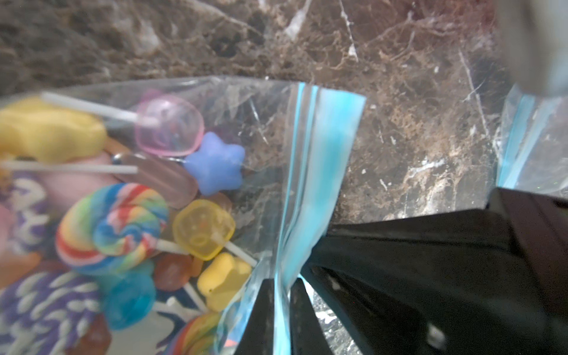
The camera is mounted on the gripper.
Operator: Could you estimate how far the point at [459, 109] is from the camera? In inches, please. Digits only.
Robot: 6.0
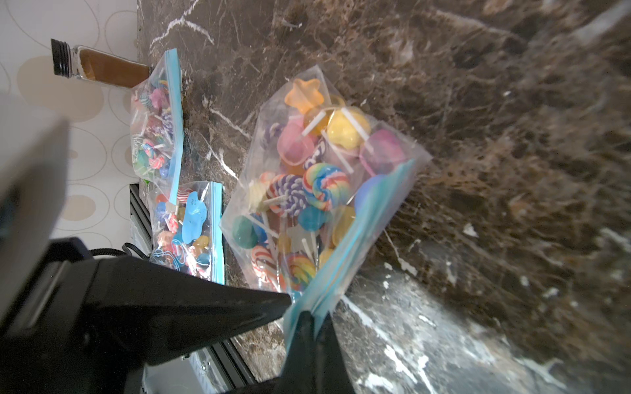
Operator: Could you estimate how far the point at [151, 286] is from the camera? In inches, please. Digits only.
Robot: 3.6
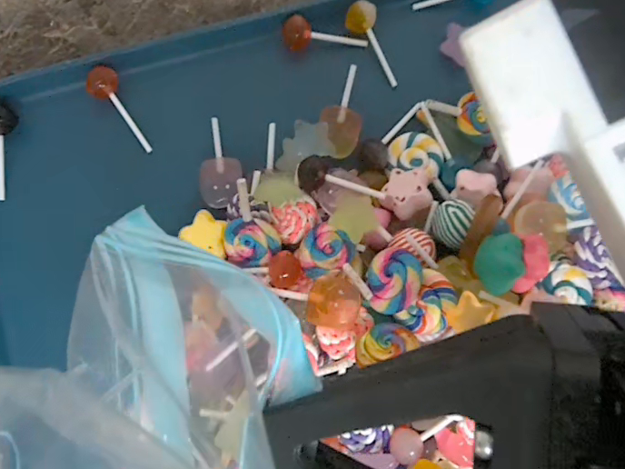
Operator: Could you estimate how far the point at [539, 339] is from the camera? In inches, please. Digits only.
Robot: 5.4
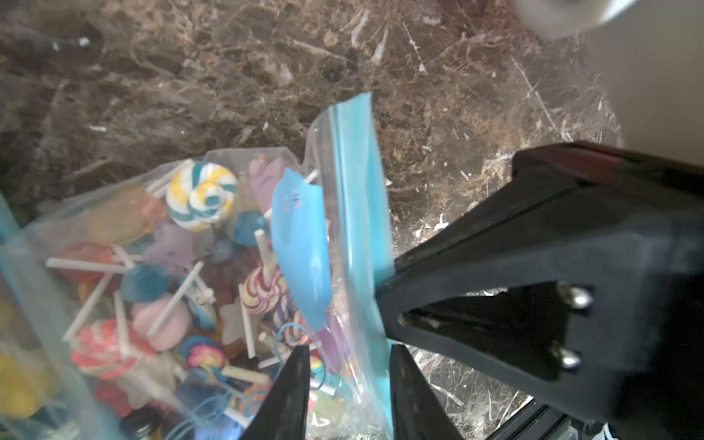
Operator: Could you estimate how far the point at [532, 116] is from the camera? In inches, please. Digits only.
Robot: 8.7
